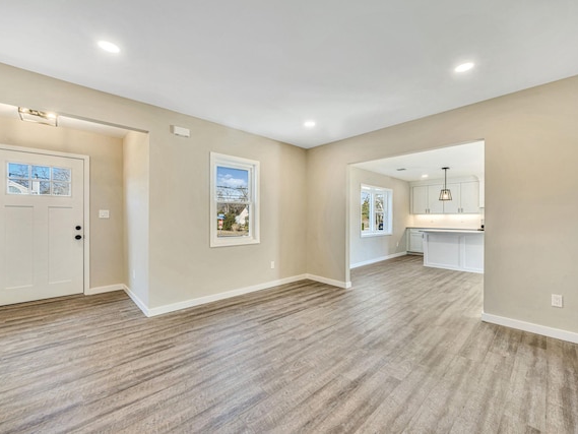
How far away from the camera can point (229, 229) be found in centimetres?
426

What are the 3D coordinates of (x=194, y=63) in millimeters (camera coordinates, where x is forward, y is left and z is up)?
(2406, 857, 1400)

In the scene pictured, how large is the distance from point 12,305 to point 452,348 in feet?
18.2

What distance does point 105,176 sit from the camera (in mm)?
4474

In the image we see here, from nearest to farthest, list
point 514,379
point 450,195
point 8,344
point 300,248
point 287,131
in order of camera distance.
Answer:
point 514,379, point 8,344, point 287,131, point 300,248, point 450,195

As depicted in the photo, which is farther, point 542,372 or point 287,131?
point 287,131

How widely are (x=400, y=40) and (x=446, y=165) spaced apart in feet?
16.5

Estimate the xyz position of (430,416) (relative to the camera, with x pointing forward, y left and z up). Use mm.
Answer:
(1623, -902, -1268)

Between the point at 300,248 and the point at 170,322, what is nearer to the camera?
the point at 170,322

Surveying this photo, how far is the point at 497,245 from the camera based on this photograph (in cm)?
291

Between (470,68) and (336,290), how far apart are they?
11.4ft

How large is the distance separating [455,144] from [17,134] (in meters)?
5.98

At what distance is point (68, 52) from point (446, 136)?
13.2 ft

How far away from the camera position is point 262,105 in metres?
3.24

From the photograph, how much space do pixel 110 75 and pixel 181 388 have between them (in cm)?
292

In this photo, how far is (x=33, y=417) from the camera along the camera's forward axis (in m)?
1.71

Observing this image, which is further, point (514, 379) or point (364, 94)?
point (364, 94)

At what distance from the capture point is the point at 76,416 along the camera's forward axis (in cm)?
171

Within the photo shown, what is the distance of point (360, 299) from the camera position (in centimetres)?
397

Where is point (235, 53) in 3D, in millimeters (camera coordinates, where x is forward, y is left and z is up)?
(2238, 455, 1397)

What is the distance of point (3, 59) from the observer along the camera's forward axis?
2.42 m

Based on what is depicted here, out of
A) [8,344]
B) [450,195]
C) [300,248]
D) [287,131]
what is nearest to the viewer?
[8,344]

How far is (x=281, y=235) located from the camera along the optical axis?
483 centimetres
